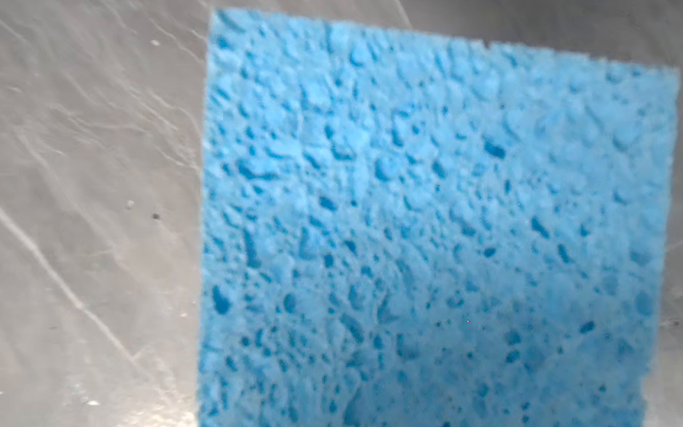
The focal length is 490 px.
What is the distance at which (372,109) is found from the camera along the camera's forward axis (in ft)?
0.256

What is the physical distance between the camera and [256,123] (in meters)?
0.080

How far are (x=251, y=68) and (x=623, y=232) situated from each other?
0.063 meters

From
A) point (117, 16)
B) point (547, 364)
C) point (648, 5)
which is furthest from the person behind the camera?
point (117, 16)

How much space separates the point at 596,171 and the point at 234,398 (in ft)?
0.219

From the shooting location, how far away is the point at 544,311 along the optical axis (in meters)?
0.075

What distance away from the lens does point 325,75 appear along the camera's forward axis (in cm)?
7.9

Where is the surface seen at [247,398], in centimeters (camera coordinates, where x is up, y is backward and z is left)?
(-2.8, -7.8, 1.4)

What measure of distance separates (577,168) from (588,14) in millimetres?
110

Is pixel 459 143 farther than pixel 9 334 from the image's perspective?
No

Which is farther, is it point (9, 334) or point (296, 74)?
point (9, 334)

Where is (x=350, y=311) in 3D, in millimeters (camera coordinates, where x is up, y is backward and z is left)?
(-15, -77, -2)

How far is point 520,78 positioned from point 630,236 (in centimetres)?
3.0

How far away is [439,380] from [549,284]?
23 millimetres

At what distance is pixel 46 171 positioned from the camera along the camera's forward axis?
194 millimetres

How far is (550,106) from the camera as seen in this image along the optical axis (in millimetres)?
76

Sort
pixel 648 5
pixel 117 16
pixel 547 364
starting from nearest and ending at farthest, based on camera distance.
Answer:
pixel 547 364, pixel 648 5, pixel 117 16

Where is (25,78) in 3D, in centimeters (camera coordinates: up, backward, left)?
(4.2, -19.7, 10.8)

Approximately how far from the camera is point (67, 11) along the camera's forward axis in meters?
0.194

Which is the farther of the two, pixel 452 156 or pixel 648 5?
pixel 648 5

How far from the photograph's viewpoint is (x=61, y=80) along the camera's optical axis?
19.4 cm

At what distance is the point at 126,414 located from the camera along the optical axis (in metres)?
0.187

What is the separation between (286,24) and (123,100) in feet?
0.421
